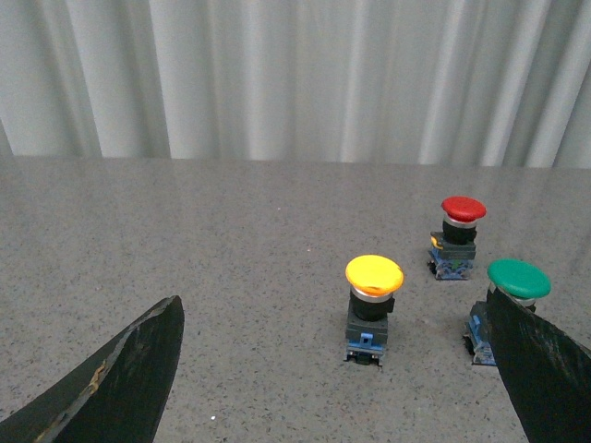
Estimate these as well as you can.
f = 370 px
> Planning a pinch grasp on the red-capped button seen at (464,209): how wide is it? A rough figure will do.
About 0.04 meters.
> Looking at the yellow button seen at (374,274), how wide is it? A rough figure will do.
About 0.04 meters.
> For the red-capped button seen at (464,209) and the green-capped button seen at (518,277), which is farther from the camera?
The red-capped button.
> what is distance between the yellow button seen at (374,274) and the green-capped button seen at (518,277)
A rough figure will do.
About 0.10 meters.
